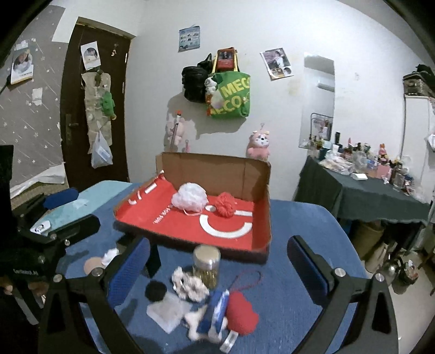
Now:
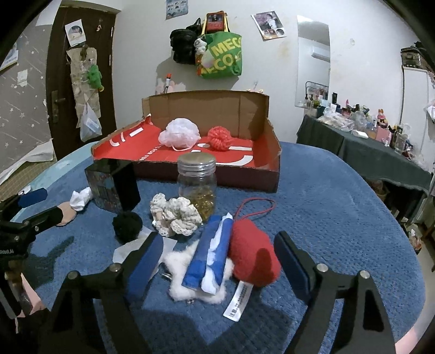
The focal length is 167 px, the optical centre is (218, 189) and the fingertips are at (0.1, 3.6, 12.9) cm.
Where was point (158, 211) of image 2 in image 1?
[178, 281]
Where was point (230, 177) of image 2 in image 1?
[231, 254]
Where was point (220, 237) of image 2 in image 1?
[220, 307]
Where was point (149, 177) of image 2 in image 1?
[166, 243]
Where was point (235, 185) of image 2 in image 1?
[234, 258]
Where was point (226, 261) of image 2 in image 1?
[223, 319]
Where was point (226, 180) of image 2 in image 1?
[228, 255]
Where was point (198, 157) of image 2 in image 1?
[208, 255]
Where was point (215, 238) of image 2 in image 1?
[217, 306]
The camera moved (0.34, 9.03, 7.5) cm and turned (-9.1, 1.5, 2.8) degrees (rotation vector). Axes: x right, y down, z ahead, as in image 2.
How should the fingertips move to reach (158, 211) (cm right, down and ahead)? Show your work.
Match in image 1: (178, 281)
Lens distortion: too large to triangulate
Depth by eye ~ 18.8 cm
Right of the camera ~ -7.0 cm
Down from the camera ~ 2.6 cm
Offset = (right, down, depth) - fingertips = (-7.0, 2.6, 18.8) - (0.1, 3.6, 12.9) = (-7.1, -1.0, 5.9) cm
Is that point where the fingertips would close? no
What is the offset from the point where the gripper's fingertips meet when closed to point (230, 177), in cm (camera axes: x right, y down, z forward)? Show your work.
Match in image 1: (231, 254)
Lens distortion: too large to triangulate
Depth by eye ~ 24.1 cm
Right of the camera = (x - centre x) * depth / focal length = (230 - 218) * 24.1 / 167 = 1.7 cm
Down from the camera = (y - centre y) * depth / focal length = (177 - 189) * 24.1 / 167 = -1.7 cm
Offset = (right, down, depth) - fingertips = (1.7, -1.7, 24.1) - (0.1, 3.6, 12.9) = (1.6, -5.3, 11.2) cm
Is that point where the fingertips would close? no
